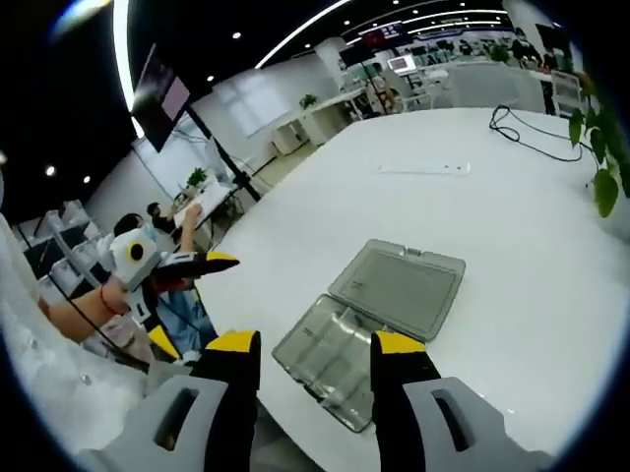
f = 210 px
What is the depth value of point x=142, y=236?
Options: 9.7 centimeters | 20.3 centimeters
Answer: 20.3 centimeters
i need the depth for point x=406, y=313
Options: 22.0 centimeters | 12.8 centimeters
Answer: 22.0 centimeters
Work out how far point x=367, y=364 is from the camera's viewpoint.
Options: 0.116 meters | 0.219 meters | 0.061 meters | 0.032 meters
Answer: 0.219 meters
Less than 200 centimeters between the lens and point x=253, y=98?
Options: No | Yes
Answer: No
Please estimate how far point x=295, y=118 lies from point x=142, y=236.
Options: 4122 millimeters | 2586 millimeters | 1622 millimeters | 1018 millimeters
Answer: 4122 millimeters
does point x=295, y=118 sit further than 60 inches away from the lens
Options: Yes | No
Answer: Yes
